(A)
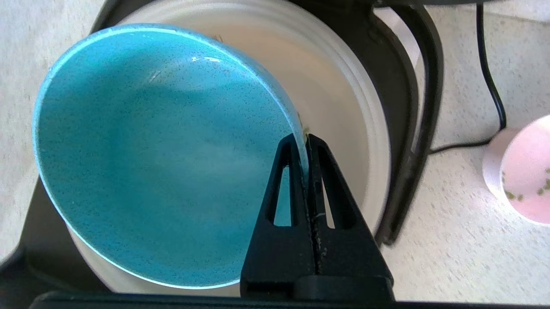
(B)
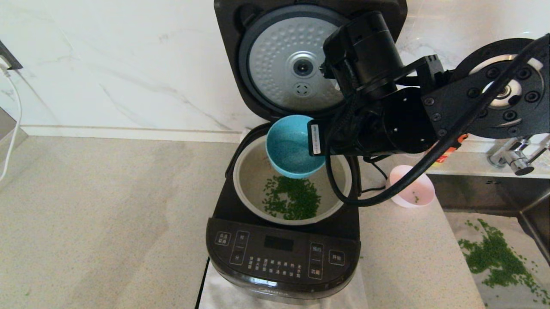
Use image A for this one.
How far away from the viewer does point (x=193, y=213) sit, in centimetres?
Somewhere near 15.4 cm.
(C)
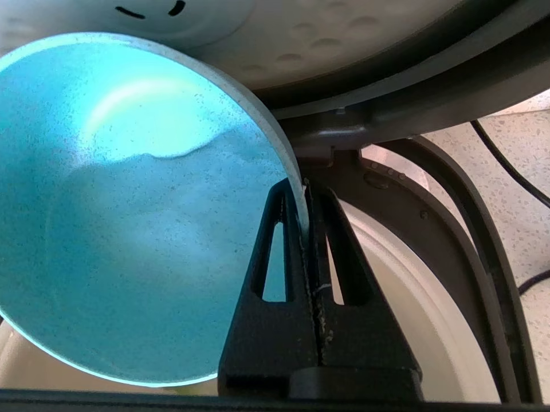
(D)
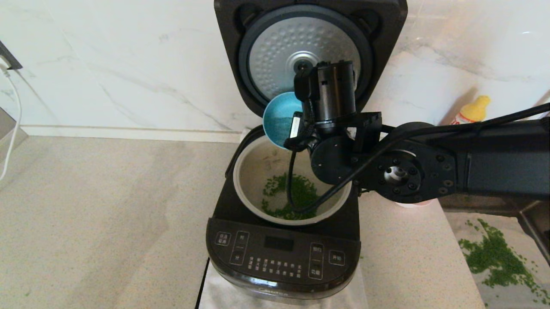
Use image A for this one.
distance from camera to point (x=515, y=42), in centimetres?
Approximately 32.0 cm.
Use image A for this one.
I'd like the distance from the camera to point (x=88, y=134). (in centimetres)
13.6 cm or so.
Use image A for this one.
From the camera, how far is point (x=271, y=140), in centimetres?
It's about 14.7 cm away.
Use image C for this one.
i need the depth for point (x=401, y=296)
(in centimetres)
It's 17.4 cm away.
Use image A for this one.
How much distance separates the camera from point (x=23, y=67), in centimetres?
Its depth is about 38.7 cm.
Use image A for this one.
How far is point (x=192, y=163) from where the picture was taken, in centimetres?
I'd say 15.8 cm.
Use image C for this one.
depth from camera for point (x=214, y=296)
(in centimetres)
Estimated at 15.2 cm.
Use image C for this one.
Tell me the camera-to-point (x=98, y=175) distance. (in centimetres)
Around 15.5 cm.
